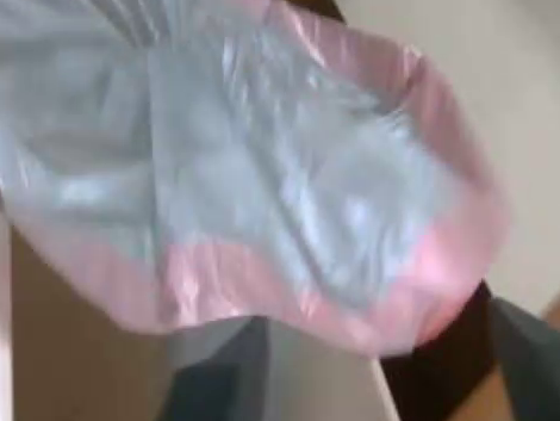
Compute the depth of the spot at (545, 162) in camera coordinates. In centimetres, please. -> 35 cm or so.
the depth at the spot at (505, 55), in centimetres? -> The camera is 39 cm from the spot at (505, 55).
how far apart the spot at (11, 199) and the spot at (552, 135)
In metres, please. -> 0.31 m
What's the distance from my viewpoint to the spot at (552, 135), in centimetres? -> 35 cm from the camera.
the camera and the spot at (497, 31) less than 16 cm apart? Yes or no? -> no
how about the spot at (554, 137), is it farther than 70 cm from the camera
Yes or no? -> no
